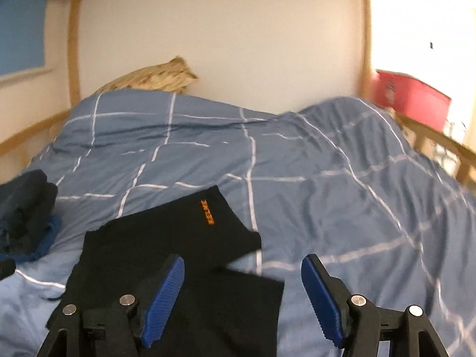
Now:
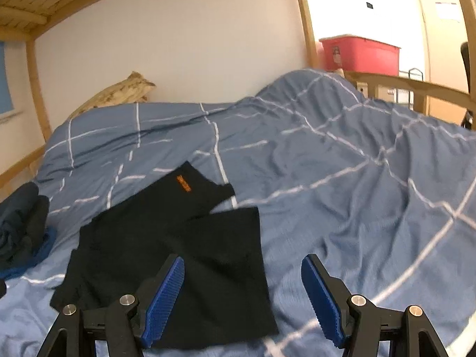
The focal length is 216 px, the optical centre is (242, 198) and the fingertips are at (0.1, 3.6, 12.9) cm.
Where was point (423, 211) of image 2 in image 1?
[438, 323]
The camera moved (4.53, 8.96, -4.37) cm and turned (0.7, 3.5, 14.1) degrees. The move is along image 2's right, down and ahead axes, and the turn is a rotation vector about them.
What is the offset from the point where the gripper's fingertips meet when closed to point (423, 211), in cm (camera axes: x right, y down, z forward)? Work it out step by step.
Same point in image 1: (438, 323)
Lens distortion: too large to triangulate
Depth ≈ 22.2 cm
Right of the camera ≈ 25.3 cm
Down from the camera ≈ 1.8 cm
From the fingertips = (right, down, depth) − fingertips = (25.3, 1.8, 22.2) − (0.1, 3.6, 12.9) = (25.2, -1.8, 9.3) cm
Is that point where the fingertips would close? no
